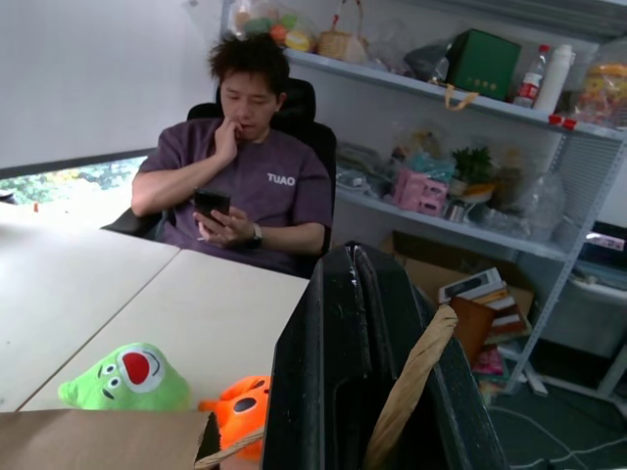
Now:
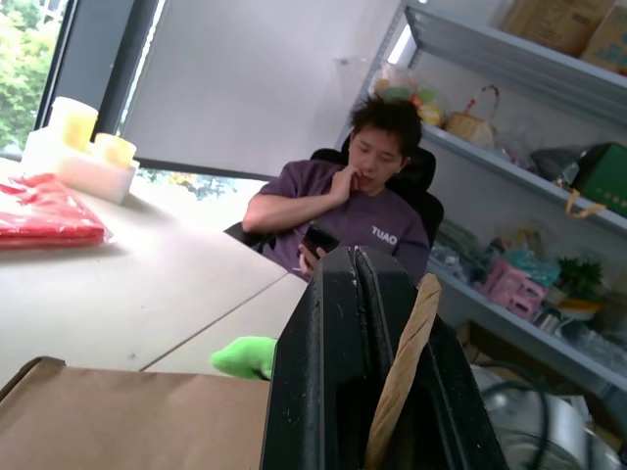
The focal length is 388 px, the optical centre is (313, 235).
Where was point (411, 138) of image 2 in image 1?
[278, 73]
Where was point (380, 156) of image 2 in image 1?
[252, 100]
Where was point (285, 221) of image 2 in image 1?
[178, 194]
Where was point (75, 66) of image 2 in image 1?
out of view
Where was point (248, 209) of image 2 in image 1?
[133, 192]
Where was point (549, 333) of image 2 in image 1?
[458, 222]
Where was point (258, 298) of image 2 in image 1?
[149, 287]
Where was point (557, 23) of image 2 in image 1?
out of view
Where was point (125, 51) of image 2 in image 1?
out of view
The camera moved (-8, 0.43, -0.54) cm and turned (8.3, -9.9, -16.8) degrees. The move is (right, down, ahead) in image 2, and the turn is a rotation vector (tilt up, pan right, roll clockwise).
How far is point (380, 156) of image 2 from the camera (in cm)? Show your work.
Match in image 1: (252, 100)
Lens distortion: small
Without the rotation = (252, 100) rotated by (-8.3, 9.9, 16.8) degrees = (351, 159)
Parallax in x = 351 - 380 = -29 px
Pixels from centre = 351 - 313 = 38 px
Depth = (focal length · move right - pixels from centre · move ahead) / parallax = (388 · (-8) - 38 · (-0.54)) / (-29) = (-3104 - (-20.52)) / (-29) = -3083.48 / (-29) = 106.3 cm
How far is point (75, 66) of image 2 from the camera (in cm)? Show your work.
Match in image 1: out of view, so can't triangulate
Estimated depth ≈ 92.3 cm
